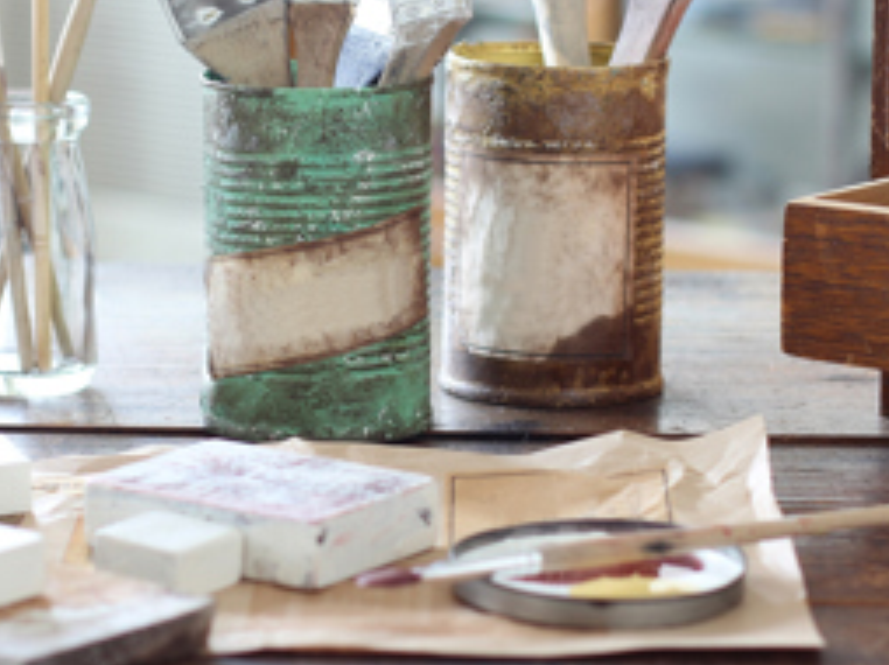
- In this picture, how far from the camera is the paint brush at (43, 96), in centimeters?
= 115.9
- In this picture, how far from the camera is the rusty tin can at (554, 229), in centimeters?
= 113.5
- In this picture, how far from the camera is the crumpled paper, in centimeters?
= 103.0
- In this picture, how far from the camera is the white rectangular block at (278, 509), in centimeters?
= 96.9
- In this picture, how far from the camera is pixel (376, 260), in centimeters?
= 108.6
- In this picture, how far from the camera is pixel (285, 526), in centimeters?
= 96.0
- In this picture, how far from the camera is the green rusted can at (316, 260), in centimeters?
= 108.2
